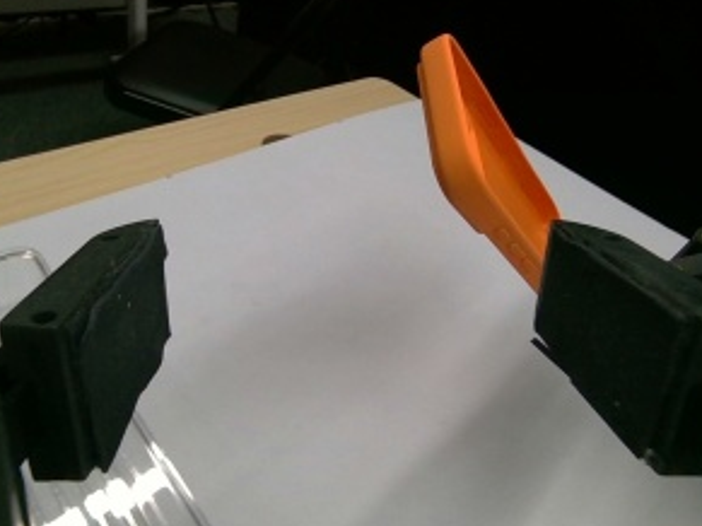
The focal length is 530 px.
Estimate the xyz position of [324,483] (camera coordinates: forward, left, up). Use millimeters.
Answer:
(269, 14, -113)

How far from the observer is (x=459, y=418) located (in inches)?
12.62

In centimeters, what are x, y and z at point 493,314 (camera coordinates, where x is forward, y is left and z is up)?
(39.5, -10.5, -3.8)

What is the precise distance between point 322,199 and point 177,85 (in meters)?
0.640

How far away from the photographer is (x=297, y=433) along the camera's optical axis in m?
0.285

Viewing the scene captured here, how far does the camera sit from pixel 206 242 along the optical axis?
1.218 feet

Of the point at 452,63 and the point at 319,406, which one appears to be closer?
the point at 452,63

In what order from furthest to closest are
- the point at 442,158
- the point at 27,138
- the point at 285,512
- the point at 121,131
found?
the point at 121,131, the point at 27,138, the point at 285,512, the point at 442,158

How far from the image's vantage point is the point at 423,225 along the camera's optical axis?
17.86 inches

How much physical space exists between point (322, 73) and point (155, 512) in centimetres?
104.8

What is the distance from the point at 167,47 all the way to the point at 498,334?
95.7cm

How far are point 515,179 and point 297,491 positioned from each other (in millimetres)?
190

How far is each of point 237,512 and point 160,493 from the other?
38 mm

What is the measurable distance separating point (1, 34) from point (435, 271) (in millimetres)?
2014

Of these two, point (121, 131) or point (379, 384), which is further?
point (121, 131)

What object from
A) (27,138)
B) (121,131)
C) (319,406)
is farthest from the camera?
(121,131)

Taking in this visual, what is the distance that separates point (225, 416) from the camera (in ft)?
0.919

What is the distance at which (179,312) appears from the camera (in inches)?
12.65

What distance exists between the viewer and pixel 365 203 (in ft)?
1.491

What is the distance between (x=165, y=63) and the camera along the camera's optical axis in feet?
3.246

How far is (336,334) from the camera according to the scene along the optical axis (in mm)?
342

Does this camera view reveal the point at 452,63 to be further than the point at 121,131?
No

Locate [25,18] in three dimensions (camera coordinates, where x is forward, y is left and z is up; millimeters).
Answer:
(1810, 1185, 892)
